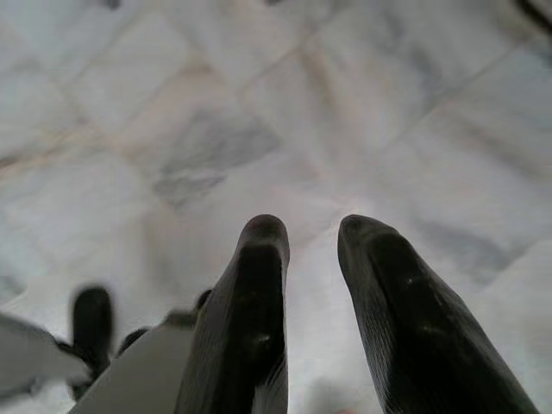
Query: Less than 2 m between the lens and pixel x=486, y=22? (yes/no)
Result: yes
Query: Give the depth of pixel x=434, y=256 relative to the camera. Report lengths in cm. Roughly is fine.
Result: Pixel x=434, y=256 sits about 67 cm away.
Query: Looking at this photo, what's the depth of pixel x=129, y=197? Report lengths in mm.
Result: 670 mm.
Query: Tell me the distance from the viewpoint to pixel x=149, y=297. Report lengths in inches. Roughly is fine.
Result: The camera is 25 in from pixel x=149, y=297.
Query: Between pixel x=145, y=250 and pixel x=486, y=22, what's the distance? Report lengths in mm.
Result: About 971 mm.
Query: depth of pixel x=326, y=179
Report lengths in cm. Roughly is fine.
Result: Estimated at 67 cm.
